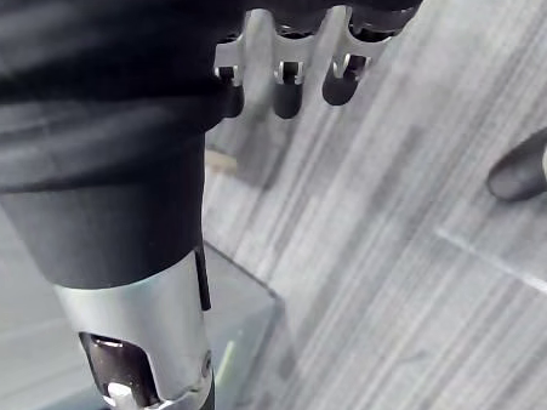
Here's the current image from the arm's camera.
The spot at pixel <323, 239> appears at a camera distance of 66.2 centimetres.
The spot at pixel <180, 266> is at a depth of 6.5 centimetres.
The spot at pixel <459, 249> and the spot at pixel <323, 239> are 20.3 centimetres apart.
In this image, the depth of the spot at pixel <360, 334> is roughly 64.0 centimetres.
